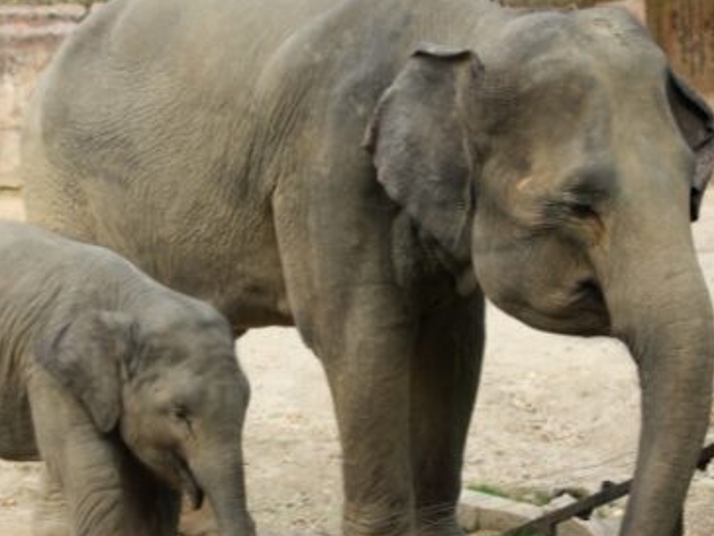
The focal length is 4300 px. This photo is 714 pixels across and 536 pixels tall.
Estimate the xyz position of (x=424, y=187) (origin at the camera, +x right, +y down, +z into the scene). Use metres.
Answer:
(0.19, -0.23, 12.07)

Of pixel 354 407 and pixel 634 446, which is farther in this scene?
pixel 634 446

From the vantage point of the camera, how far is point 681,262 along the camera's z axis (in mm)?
10551

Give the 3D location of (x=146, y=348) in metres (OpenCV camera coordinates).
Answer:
(-0.61, 0.23, 12.37)

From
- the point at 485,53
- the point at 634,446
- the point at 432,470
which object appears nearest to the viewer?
the point at 485,53

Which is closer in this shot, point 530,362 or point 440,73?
point 440,73

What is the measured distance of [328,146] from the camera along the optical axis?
1293 cm

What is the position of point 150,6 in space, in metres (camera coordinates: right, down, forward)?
(-0.73, -0.92, 15.16)

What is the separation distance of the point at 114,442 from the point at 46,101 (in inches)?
133

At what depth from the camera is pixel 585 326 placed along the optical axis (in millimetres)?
11508

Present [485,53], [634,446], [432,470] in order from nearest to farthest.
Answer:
[485,53], [432,470], [634,446]

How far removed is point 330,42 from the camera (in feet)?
43.3

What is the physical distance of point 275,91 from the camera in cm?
1354

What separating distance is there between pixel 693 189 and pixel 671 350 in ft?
3.82

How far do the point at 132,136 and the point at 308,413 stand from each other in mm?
4577

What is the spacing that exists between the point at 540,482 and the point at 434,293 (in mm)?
4321

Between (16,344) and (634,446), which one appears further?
(634,446)

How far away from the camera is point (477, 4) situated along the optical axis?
12911mm

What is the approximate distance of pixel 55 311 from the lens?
12856 mm

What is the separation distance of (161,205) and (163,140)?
0.22 metres

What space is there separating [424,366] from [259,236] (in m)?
0.69

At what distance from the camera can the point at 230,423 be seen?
39.9 feet

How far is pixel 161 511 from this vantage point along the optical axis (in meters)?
13.1
